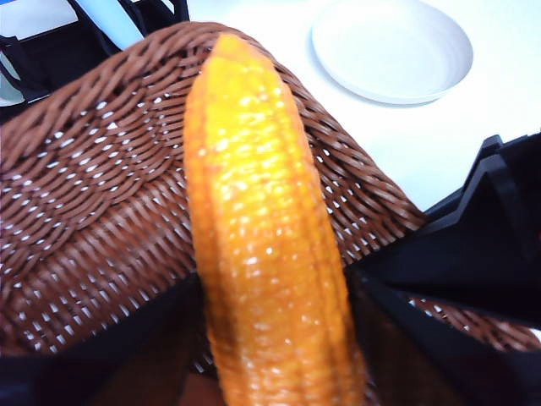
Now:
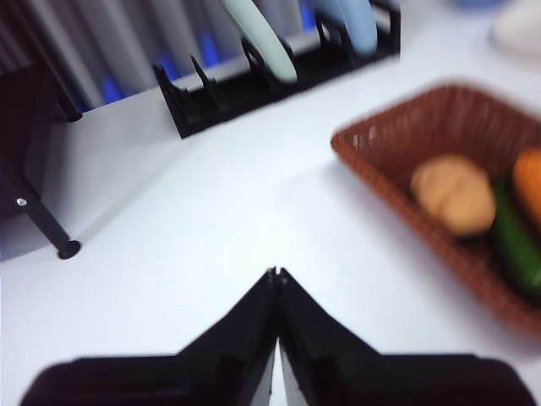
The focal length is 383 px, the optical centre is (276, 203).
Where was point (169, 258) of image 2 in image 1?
out of view
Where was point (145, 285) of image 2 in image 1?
out of view
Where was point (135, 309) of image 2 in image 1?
out of view
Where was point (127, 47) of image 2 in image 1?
out of view
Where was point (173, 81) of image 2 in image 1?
out of view
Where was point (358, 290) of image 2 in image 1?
out of view
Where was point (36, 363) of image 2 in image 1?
out of view
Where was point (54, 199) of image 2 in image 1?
out of view
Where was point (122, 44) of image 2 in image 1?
out of view
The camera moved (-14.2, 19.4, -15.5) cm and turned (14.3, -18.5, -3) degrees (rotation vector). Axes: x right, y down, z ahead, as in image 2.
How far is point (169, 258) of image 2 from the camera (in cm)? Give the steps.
Match in image 1: out of view, so can't triangulate
Depth ≈ 44.1 cm
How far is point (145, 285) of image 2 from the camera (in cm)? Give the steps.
Match in image 1: out of view, so can't triangulate
Depth ≈ 41.8 cm
